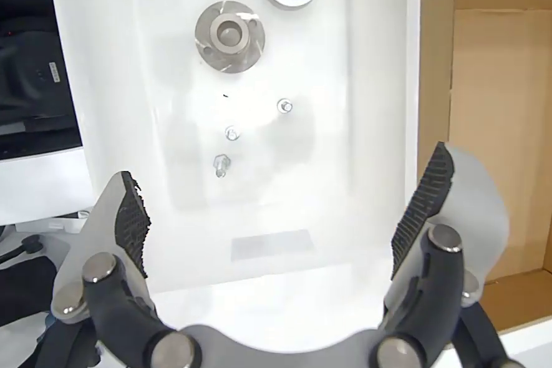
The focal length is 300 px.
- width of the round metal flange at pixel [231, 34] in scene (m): 0.05
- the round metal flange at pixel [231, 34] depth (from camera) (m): 0.23
